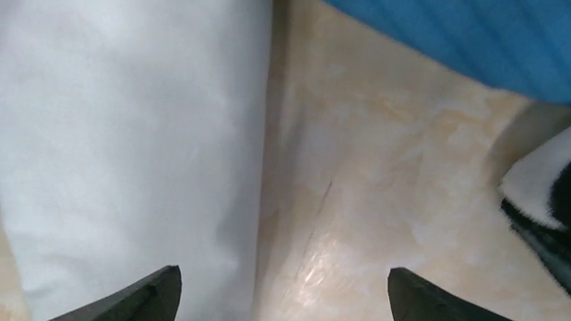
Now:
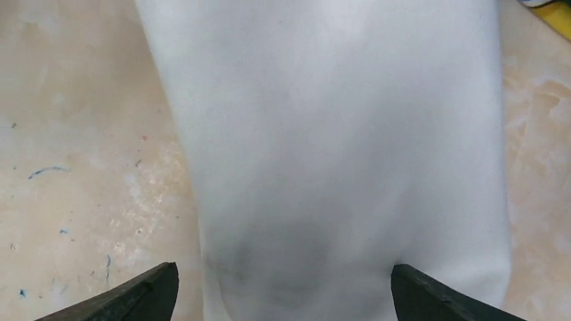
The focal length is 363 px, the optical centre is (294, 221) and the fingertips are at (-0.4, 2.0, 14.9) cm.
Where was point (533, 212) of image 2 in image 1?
[440, 232]
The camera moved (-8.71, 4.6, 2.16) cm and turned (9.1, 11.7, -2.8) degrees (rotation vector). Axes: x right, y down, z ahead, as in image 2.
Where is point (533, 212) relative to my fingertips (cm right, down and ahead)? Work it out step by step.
In image 1: (440, 232)
Lens distortion: small
Corrected for the turn = (440, 232) rotated by (-9.1, -11.7, 2.8) degrees = (359, 293)
Parallax in x = 359 - 533 = -174 px
Pixels from centre = 359 - 294 = 65 px
Depth = (focal length · move right - pixels from centre · move ahead) / parallax = (363 · (-8.71) - 65 · 2.16) / (-174) = (-3161.73 - 140.4) / (-174) = -3302.13 / (-174) = 19.0 cm
Right of the camera ≈ 12.7 cm
Down from the camera ≈ -0.5 cm
Offset = (right, down, depth) - fingertips = (12.7, -0.5, 19.0) - (-0.4, 2.0, 14.9) = (13.1, -2.5, 4.1) cm
Would closing now pinch that exact spot? no
